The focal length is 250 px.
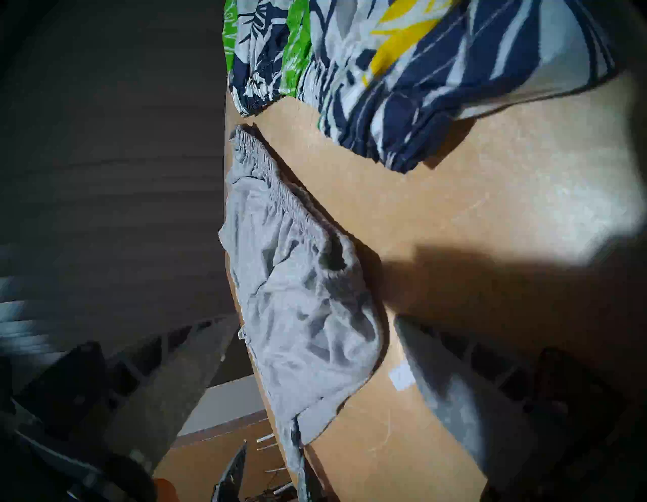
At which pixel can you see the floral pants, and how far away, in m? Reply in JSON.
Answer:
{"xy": [403, 69], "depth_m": 0.060}

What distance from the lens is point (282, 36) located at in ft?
0.467

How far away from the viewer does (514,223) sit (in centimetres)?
6.7

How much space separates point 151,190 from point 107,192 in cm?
18.2

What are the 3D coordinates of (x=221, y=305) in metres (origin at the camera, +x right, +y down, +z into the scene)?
(-0.723, 0.406, 1.767)

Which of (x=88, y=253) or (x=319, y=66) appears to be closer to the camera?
(x=319, y=66)

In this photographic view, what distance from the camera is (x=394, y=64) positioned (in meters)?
0.061

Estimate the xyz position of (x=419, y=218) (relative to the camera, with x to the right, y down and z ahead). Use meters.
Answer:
(0.040, -0.012, 0.098)

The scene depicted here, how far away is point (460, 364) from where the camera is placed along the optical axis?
0.223 feet

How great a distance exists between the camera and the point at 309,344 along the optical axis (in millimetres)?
183

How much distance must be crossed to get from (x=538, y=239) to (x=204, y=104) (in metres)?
1.062

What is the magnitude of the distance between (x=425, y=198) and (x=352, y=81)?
0.165 feet

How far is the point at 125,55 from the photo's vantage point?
23.66 inches

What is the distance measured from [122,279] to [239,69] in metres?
1.462

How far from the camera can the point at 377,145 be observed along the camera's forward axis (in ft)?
0.254

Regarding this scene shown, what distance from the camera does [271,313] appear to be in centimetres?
29.8

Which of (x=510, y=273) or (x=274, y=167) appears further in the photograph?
(x=274, y=167)

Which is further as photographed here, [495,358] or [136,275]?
[136,275]
